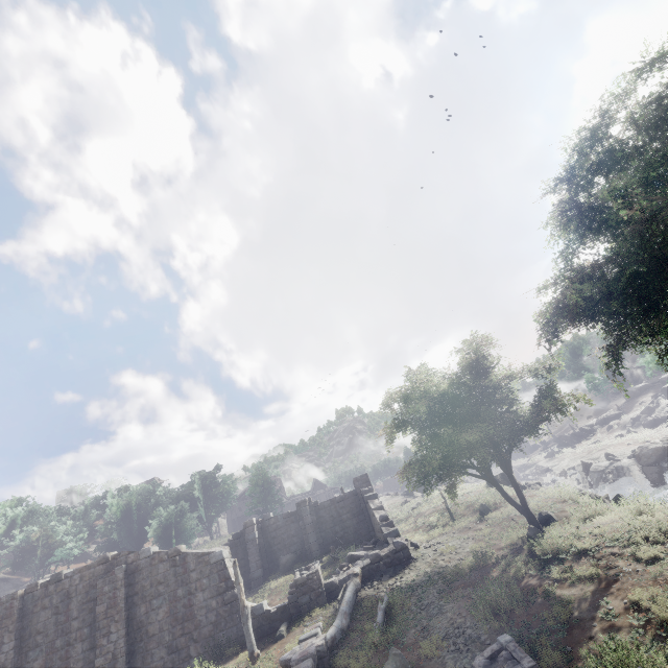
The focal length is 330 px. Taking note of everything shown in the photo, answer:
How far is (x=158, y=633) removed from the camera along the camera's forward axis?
627 inches

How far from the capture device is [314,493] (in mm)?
66562

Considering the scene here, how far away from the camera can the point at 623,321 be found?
10.4 m

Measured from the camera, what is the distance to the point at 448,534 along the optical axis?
1986 cm

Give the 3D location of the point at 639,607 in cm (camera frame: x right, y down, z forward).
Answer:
(732, 657, 801)

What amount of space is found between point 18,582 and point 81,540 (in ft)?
35.4

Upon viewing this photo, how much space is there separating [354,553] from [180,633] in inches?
359

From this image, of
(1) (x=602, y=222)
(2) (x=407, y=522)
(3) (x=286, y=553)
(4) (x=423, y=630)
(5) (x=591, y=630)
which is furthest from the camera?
(2) (x=407, y=522)

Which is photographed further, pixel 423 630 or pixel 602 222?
pixel 423 630

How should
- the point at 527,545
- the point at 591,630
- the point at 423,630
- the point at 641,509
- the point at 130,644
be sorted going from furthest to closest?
the point at 130,644 → the point at 641,509 → the point at 527,545 → the point at 423,630 → the point at 591,630

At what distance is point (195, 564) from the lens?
1728 centimetres

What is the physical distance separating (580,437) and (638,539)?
260ft

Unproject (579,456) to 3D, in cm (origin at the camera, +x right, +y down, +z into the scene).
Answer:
(4137, 2064, 5622)

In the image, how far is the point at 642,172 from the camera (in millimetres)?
8844

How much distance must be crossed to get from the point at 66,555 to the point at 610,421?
113 metres

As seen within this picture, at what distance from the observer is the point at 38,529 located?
60.8 m

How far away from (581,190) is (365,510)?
24.7 m

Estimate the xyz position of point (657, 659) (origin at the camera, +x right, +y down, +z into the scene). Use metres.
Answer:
(6.31, 6.35, 6.52)

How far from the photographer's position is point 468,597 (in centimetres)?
1188

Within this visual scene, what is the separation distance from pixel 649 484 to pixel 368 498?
121 feet

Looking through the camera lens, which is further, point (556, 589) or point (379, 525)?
point (379, 525)

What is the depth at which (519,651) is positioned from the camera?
314 inches

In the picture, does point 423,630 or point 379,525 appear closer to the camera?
point 423,630
